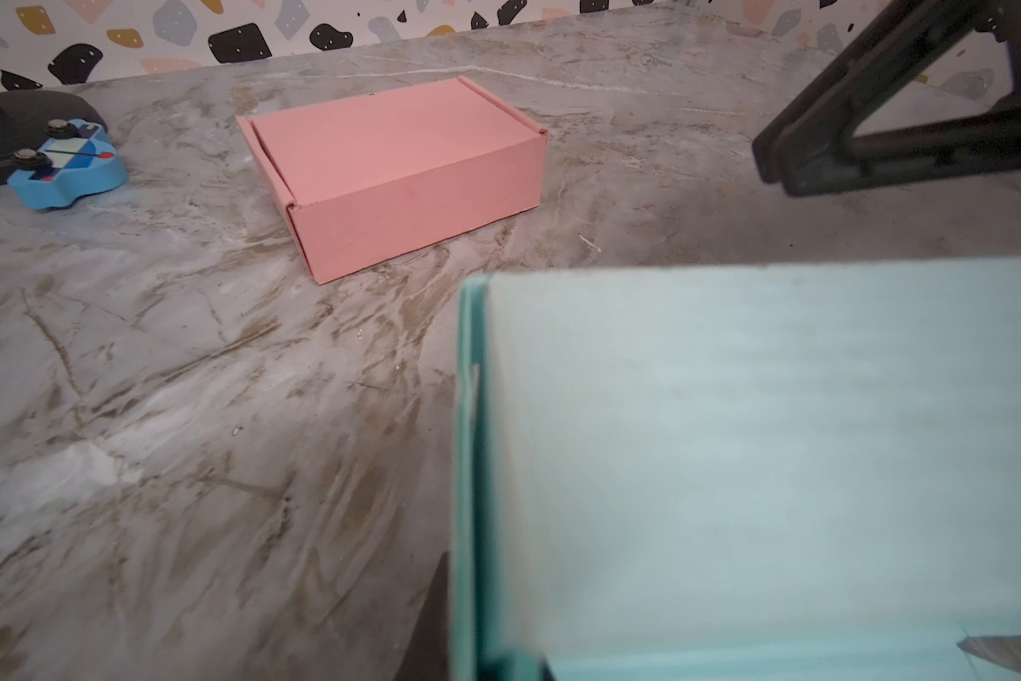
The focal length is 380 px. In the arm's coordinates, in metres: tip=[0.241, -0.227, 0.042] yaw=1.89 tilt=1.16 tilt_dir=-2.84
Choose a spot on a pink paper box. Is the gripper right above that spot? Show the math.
Pink paper box: at (393, 168)
Going straight down, the gripper lands at: (463, 608)
Gap right in the image ≈ -0.038 m
Gap up in the image ≈ 0.175 m
Image right, in the arm's axes = (cos(yaw), sin(yaw)) = (cos(1.89), sin(1.89)) = (-0.314, 0.949)
Image up, in the arm's axes = (-sin(yaw), cos(yaw)) = (-0.949, -0.314)
Move = gap right × image right + gap up × image up = -0.038 × (-0.314, 0.949) + 0.175 × (-0.949, -0.314) = (-0.154, -0.091) m
New position = tip + move = (0.241, -0.227) + (-0.154, -0.091) = (0.087, -0.318) m
Length of the move = √((-0.154)² + (-0.091)²) = 0.179 m
Lined up (within 0.02 m)? 0.179 ≥ 0.02, so no
